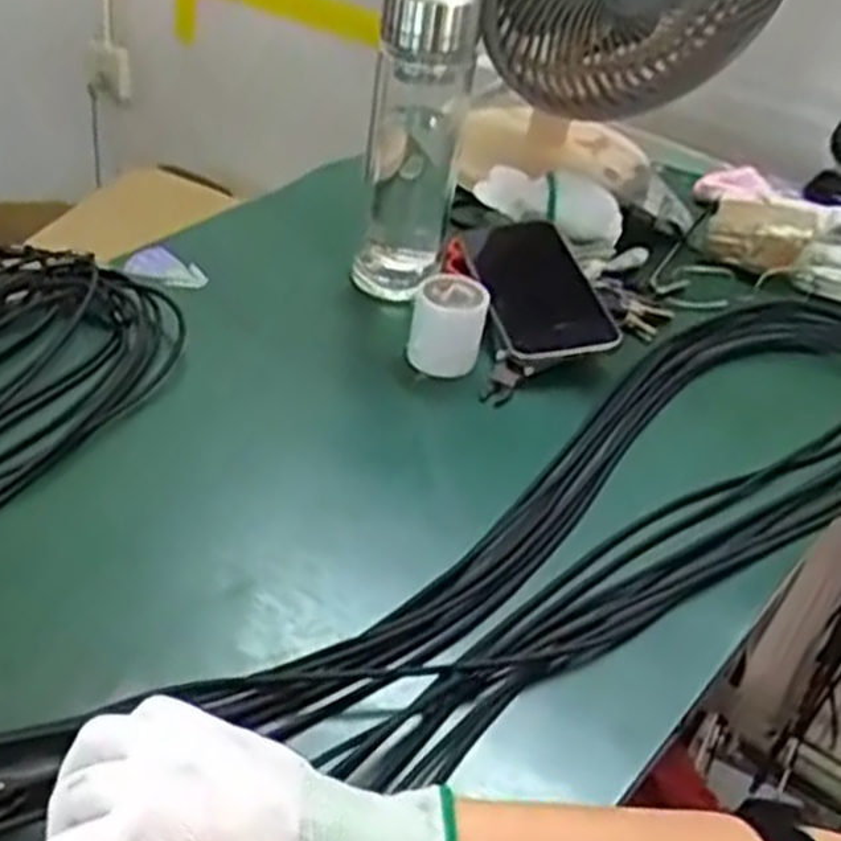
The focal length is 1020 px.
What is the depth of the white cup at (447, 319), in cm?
68.3
